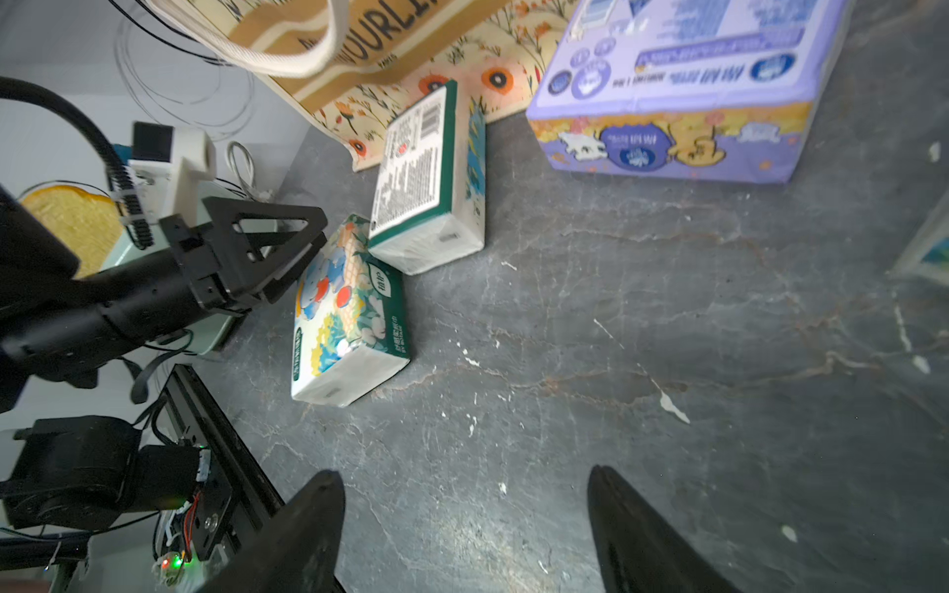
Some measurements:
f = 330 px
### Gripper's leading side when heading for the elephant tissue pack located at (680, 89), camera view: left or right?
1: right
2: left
1

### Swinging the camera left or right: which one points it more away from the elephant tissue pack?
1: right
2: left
2

